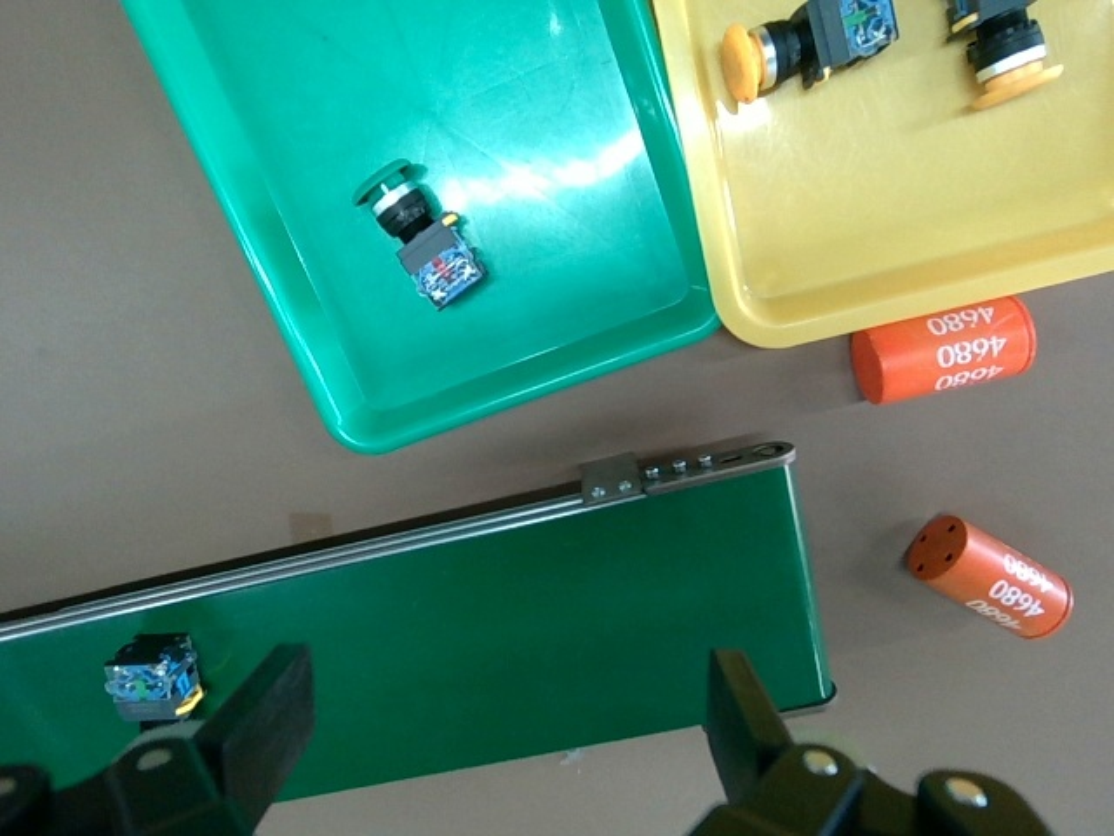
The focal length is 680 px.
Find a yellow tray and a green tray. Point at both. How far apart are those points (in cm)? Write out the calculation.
Yellow tray: pixel (864, 201), depth ≈ 37.6 cm
Green tray: pixel (531, 108), depth ≈ 37.1 cm
Offset in the image plane ≈ 19.3 cm
Depth offset = 37.6 - 37.1 = 0.5 cm
Distance = sqrt(offset in the image plane^2 + depth offset^2) = sqrt(19.3^2 + 0.5^2) = 19.3 cm
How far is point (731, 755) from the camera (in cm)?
12.6
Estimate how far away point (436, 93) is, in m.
0.372
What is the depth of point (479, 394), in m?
0.405
